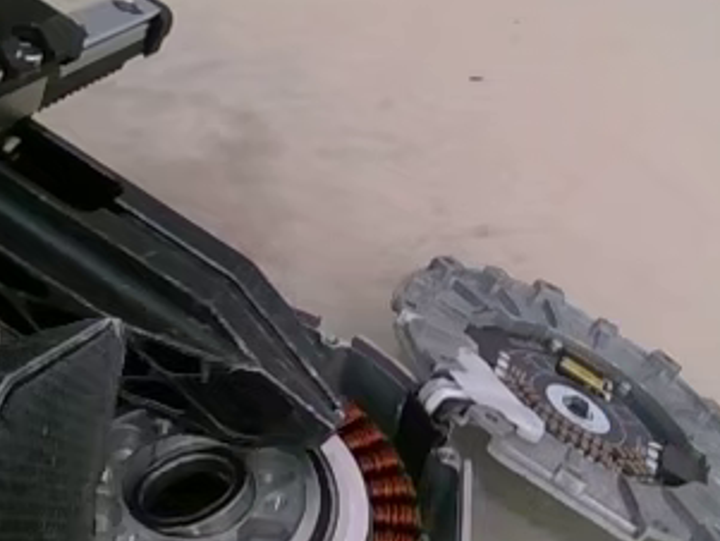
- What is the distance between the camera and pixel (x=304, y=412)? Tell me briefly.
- Somewhere near 14.5 centimeters.
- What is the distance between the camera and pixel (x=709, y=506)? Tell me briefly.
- Somewhere near 18.3 centimeters.
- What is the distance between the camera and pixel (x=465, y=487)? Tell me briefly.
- Somewhere near 16.2 centimeters.
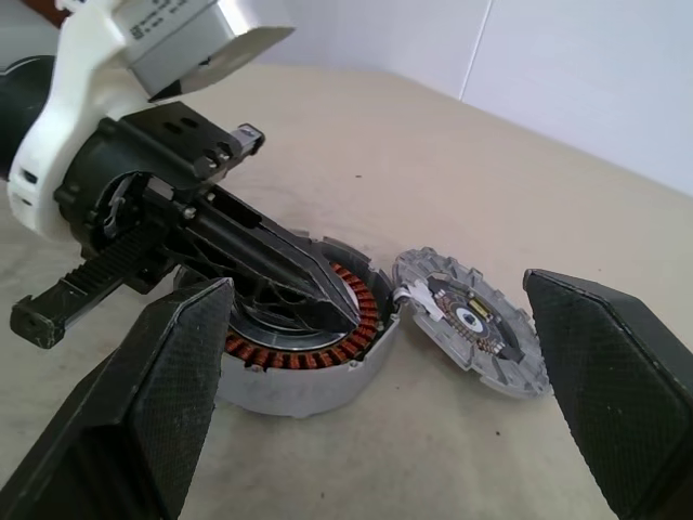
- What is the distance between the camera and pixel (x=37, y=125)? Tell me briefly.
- Somewhere near 12.2 centimeters.
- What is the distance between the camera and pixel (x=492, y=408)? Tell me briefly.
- Somewhere near 18.3 centimeters.
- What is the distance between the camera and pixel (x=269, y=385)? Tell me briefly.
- Somewhere near 15.1 centimeters.
